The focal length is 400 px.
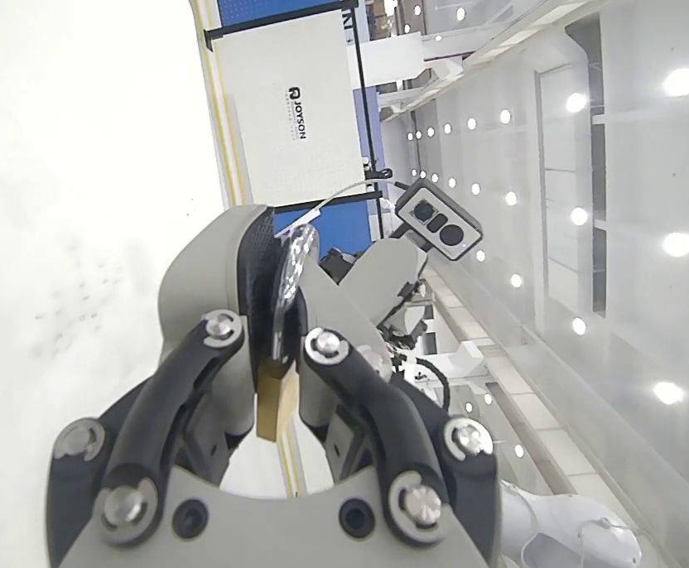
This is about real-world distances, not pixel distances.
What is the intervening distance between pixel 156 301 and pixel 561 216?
28.044ft

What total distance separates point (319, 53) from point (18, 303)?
3.160 metres

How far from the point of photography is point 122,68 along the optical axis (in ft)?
1.190

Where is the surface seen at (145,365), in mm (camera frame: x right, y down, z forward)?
(-206, 86, 393)

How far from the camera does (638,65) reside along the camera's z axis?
237.35 inches

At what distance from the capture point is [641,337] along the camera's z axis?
6.530m

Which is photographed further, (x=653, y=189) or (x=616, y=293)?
(x=616, y=293)

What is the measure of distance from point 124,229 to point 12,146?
14.4cm

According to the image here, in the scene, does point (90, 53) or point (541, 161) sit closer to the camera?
point (90, 53)

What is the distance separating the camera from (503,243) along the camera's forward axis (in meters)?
8.965

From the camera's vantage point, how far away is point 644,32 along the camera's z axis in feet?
19.158

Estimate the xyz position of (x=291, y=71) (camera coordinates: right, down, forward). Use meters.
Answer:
(-0.398, -1.642, 2.900)

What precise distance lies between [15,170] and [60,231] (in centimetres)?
5.5

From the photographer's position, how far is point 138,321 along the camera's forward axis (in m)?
0.380

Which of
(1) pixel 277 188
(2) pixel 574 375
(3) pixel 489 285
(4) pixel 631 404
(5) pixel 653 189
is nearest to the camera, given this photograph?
(1) pixel 277 188

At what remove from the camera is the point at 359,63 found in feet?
9.556

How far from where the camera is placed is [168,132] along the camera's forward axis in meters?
0.478

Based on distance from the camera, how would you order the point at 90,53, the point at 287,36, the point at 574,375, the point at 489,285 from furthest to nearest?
the point at 489,285 > the point at 574,375 > the point at 287,36 > the point at 90,53

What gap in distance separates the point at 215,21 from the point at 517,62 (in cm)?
734.4

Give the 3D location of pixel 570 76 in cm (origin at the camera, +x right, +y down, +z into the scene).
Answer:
(403.2, -368.6, 719.2)

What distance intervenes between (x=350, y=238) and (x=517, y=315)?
6597 millimetres

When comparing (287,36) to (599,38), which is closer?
(287,36)

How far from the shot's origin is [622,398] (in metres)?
6.898
